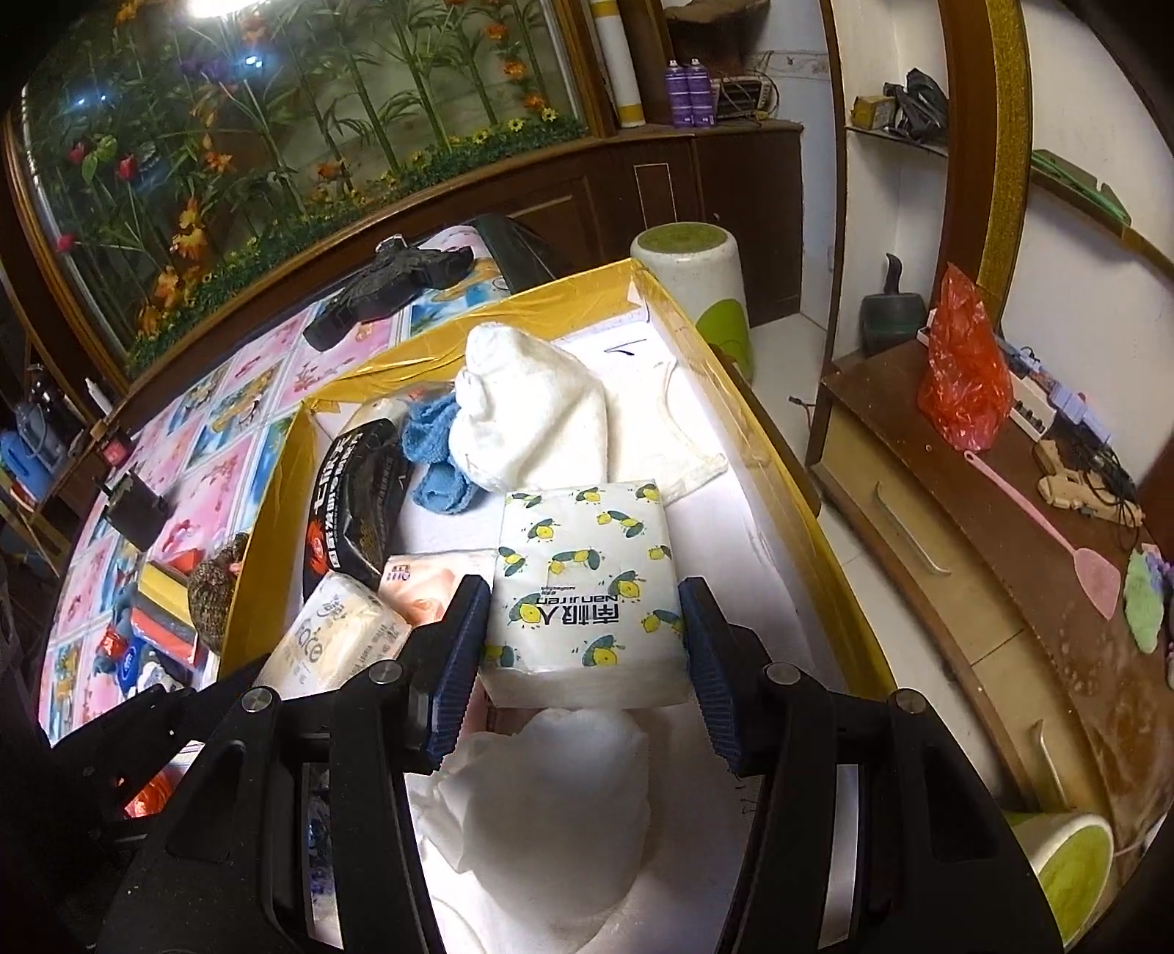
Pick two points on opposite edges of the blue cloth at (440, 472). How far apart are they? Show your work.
Physical span ~ 5.1 cm
Endpoints: (422, 402), (451, 514)
Span in the image = sqrt((451 - 422)**2 + (514 - 402)**2) = 116 px
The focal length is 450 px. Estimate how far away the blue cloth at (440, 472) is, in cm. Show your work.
Depth = focal length * physical span / span in the image = 450 * 5.1 / 116 = 19.8 cm
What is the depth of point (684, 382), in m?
0.203
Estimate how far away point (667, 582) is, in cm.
11.7
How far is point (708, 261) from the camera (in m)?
0.915
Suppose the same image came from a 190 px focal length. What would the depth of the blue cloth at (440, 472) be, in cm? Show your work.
Depth = focal length * physical span / span in the image = 190 * 5.1 / 116 = 8.4 cm
